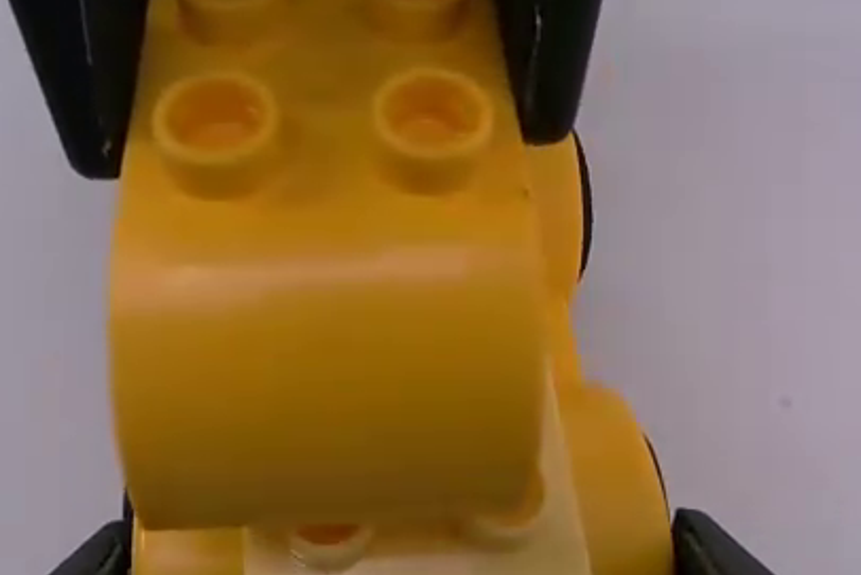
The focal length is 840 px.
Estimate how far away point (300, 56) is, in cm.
7.1
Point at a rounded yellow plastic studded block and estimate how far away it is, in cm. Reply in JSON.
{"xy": [329, 264], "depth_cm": 6.0}
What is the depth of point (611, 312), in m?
0.130
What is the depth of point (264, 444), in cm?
6.2
